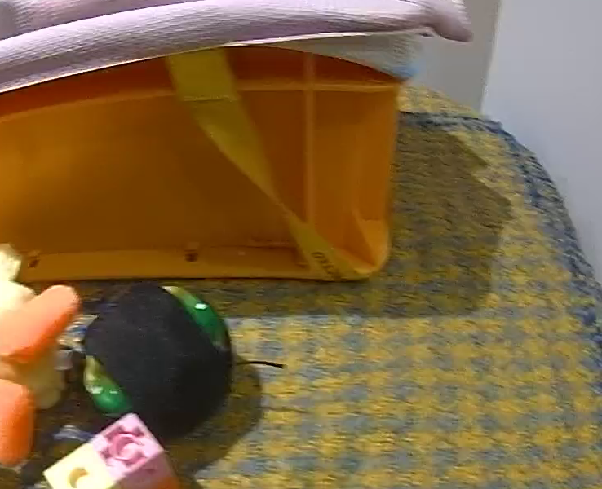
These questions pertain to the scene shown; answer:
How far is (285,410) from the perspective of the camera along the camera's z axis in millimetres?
197

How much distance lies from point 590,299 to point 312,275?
15.7 centimetres

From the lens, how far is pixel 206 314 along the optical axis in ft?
0.603

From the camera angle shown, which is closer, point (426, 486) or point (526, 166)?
point (426, 486)

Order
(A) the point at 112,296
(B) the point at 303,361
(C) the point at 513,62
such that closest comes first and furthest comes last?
(B) the point at 303,361 → (A) the point at 112,296 → (C) the point at 513,62

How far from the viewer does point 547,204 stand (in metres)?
0.314

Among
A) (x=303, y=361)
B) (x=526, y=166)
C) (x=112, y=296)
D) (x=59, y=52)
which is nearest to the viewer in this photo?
(x=59, y=52)

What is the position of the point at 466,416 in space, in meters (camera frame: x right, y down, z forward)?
(0.072, 0.069, 0.195)

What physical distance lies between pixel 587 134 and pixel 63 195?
0.327 meters

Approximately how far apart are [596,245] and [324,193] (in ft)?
0.663

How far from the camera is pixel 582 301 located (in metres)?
0.244

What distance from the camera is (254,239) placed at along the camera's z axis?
0.256 meters

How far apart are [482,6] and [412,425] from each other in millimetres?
412

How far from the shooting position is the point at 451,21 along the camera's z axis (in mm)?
198

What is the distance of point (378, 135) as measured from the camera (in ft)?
0.685

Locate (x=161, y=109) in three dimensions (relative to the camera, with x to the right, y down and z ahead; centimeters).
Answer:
(-5.4, -5.6, 19.0)

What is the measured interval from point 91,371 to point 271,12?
142 millimetres

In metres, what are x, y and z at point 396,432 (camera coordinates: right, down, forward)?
(0.040, 0.074, 0.189)

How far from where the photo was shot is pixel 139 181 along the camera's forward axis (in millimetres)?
221

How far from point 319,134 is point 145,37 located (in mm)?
77

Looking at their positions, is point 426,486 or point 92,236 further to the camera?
point 92,236

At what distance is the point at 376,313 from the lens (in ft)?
0.776

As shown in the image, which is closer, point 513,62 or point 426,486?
point 426,486
